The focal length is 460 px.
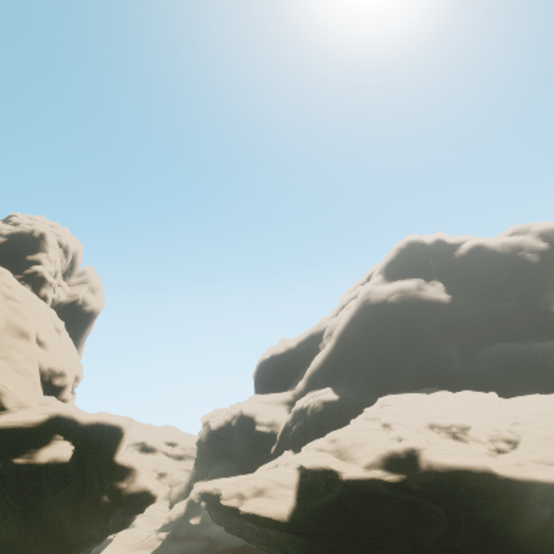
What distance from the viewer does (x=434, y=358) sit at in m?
62.4

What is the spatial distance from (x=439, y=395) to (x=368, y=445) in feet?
64.9

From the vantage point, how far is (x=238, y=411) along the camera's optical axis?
238ft

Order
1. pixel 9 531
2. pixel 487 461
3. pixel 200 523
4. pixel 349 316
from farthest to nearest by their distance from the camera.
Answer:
pixel 349 316 → pixel 200 523 → pixel 487 461 → pixel 9 531

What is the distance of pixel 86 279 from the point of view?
70.8m

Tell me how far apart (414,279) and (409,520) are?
158 feet

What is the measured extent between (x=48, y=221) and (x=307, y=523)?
5660 centimetres

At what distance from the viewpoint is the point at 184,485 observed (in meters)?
69.6

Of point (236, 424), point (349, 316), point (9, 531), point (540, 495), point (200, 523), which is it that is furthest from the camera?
point (349, 316)

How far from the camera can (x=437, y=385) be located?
60.5 meters

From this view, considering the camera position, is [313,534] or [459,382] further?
[459,382]

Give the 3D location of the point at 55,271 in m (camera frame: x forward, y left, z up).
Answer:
(61.34, 30.18, 0.39)

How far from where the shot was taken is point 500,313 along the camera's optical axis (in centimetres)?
7124

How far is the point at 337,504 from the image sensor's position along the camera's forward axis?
32.4 metres

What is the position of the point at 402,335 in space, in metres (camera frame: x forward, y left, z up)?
(68.25, -18.46, -8.96)

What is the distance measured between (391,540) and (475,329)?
46.2 metres

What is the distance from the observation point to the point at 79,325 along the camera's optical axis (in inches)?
2653

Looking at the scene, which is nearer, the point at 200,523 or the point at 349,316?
the point at 200,523

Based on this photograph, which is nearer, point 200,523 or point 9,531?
point 9,531

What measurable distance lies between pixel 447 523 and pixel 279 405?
4511 cm

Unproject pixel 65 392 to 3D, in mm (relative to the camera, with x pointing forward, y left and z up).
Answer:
(35252, 16850, -9330)

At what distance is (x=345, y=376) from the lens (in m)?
68.3

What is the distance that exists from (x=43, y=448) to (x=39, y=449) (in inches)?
8.7
